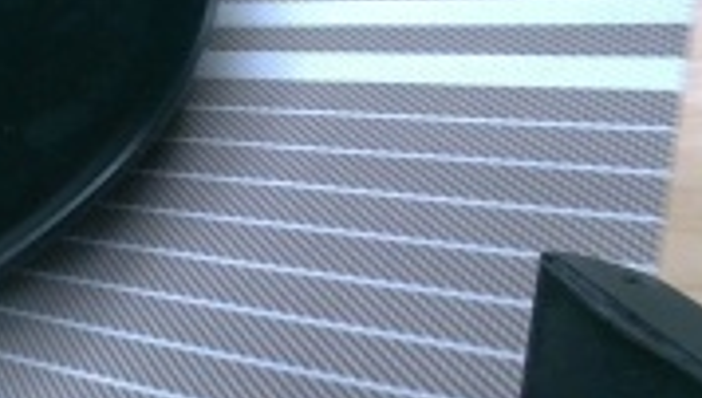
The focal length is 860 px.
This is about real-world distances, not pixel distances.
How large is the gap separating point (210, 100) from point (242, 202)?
0.142ft

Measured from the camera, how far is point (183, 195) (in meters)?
0.23

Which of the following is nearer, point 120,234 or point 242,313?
point 242,313

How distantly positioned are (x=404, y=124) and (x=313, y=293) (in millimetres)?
55

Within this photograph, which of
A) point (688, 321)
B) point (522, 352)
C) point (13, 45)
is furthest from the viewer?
point (13, 45)

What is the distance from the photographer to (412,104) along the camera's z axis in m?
0.24

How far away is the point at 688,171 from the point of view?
20.6 cm

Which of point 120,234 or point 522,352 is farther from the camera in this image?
point 120,234

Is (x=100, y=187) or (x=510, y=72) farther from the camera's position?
(x=510, y=72)

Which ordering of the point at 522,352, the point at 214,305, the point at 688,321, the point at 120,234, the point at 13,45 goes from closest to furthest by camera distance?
the point at 688,321 < the point at 522,352 < the point at 214,305 < the point at 120,234 < the point at 13,45

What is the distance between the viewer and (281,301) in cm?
20.4

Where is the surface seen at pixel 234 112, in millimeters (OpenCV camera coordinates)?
(-34, -25, 249)

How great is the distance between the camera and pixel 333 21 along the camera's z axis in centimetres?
26.4

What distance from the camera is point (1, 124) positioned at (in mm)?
258

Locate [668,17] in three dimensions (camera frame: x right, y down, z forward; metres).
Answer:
(0.076, -0.044, 0.237)

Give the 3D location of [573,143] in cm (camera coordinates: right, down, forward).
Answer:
(5.0, -1.2, 21.8)

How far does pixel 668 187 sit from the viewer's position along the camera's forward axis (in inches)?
8.07

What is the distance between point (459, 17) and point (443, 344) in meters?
0.10

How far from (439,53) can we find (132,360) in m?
0.12

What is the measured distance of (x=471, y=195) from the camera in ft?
0.70

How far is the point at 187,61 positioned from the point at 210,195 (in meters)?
0.04

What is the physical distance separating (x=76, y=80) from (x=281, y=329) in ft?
0.38

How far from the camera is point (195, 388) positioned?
0.634 ft
